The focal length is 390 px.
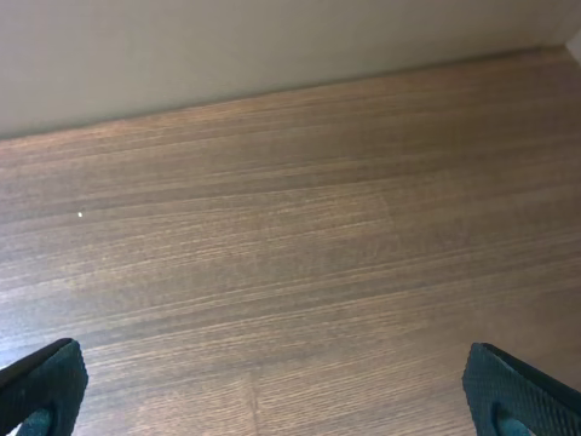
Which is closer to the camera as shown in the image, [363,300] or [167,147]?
[363,300]

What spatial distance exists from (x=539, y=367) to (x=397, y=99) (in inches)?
12.06

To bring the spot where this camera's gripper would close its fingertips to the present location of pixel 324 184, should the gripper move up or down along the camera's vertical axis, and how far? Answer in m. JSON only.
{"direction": "up", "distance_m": 0.069}

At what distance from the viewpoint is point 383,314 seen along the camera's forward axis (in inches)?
14.09

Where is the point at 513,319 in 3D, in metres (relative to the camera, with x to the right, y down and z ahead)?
(0.204, 0.093, 0.365)

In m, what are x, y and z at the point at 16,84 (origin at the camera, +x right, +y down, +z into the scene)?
(-0.256, -0.125, 0.353)

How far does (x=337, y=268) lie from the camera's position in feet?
1.22

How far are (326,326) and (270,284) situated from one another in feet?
0.20

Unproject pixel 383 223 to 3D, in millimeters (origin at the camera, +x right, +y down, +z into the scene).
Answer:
(92, 5, 396)

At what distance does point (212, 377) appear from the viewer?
32.4 centimetres

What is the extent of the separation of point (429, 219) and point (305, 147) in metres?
0.15

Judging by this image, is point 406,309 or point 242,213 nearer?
point 406,309

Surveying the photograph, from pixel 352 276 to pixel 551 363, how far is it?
0.19 metres

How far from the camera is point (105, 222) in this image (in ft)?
1.22

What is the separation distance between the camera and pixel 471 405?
0.09m

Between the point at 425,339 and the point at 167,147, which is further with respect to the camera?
the point at 167,147

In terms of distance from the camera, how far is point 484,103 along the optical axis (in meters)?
0.47

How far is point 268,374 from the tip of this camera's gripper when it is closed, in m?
0.25

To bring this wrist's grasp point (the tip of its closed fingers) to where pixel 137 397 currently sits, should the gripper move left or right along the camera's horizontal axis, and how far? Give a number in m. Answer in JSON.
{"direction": "left", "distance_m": 0.121}

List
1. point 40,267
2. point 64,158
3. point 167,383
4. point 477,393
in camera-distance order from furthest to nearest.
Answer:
point 64,158 > point 40,267 > point 167,383 > point 477,393

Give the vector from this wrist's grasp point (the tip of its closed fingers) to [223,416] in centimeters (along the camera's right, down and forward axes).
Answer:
(-5.0, 12.5, 21.8)

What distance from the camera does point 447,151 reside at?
0.44m

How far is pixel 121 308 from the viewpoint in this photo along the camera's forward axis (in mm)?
341

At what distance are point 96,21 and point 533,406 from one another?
1.243 ft

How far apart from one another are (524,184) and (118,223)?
42.3cm

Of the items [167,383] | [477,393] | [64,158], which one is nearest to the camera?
[477,393]

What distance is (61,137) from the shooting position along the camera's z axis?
1.334 ft
